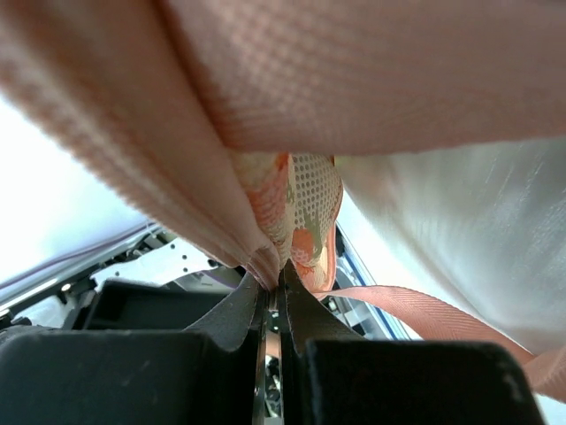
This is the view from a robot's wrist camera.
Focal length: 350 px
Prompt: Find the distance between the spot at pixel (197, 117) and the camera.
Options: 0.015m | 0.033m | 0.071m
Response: 0.071m

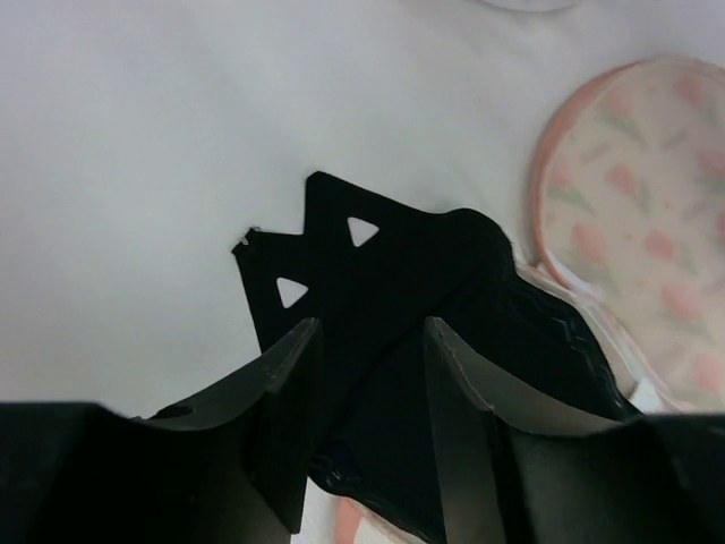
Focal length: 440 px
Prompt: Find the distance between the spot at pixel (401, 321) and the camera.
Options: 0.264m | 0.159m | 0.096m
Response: 0.264m

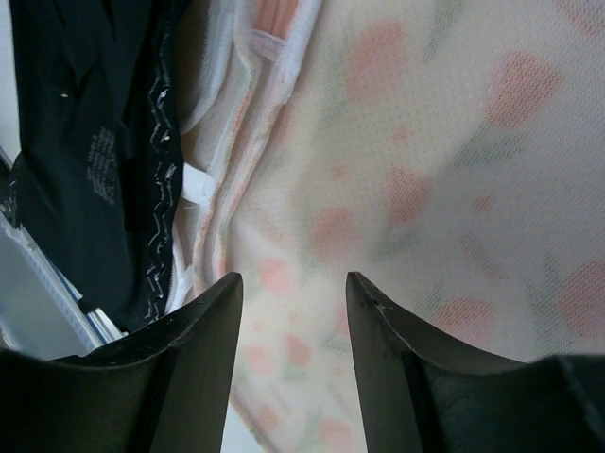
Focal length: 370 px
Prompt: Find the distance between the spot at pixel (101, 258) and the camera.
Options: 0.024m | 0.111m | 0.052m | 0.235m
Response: 0.235m

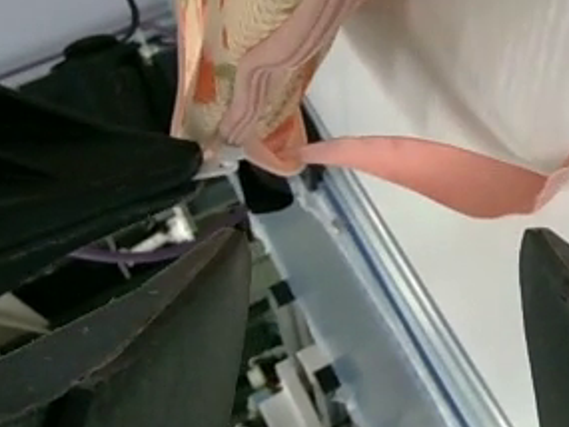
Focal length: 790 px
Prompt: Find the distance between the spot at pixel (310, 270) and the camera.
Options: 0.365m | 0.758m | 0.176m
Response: 0.758m

